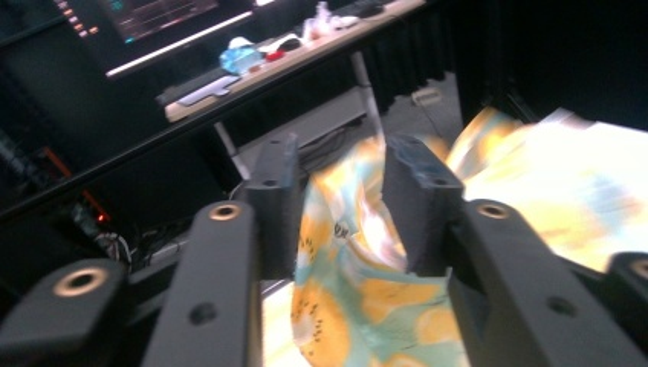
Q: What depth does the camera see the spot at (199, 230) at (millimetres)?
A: 74 mm
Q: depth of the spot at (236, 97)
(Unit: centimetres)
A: 95.5 cm
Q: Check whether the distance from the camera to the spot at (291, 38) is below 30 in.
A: nope
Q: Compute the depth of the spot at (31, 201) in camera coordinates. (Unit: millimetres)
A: 798 mm
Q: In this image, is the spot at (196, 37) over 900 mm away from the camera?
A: yep
